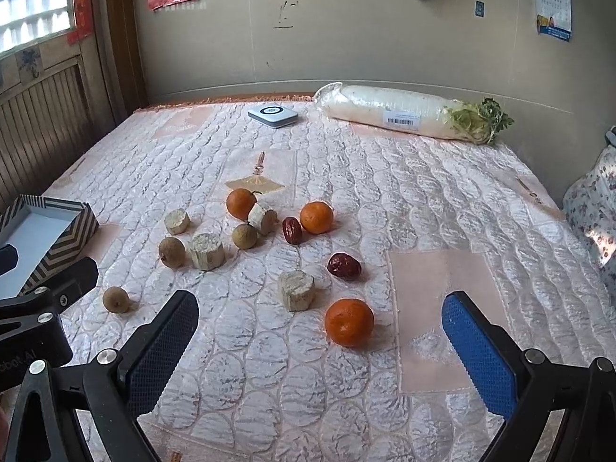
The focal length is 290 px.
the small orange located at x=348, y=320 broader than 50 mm nope
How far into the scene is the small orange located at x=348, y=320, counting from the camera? Somewhere near 181 mm.
